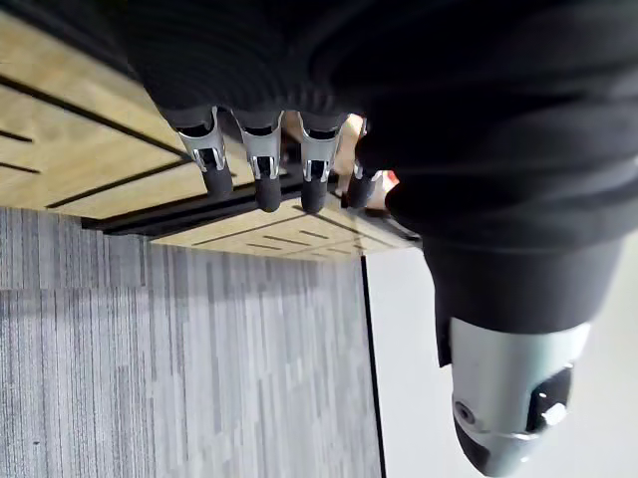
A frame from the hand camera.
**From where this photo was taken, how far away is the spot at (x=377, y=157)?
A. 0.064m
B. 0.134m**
A.

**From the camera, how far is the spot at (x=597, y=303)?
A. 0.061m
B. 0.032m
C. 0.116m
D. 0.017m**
A.

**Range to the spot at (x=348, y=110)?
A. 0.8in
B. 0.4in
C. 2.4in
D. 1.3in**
C.

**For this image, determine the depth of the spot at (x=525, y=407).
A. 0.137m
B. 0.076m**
B.

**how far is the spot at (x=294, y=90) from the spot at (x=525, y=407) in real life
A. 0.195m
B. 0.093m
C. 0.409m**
B.

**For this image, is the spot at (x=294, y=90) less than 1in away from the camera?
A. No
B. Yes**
A.

